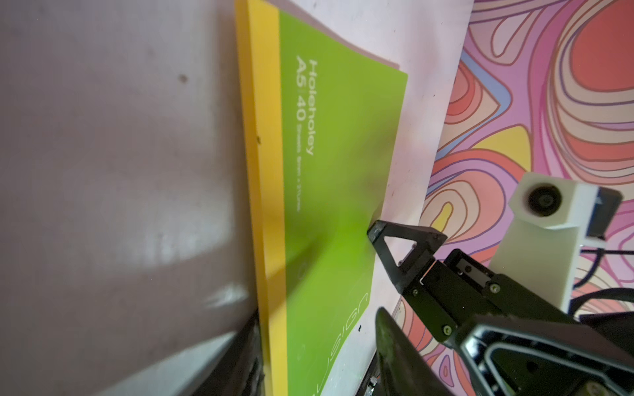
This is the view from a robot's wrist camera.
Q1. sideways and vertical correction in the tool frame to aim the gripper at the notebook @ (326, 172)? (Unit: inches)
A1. 0.1in to the right and 2.0in up

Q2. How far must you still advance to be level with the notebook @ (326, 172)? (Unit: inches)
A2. 1.4in

